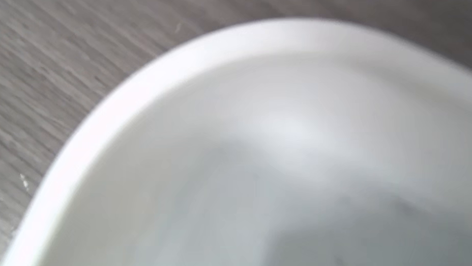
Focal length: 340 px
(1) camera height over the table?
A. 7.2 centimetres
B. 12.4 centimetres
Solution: B
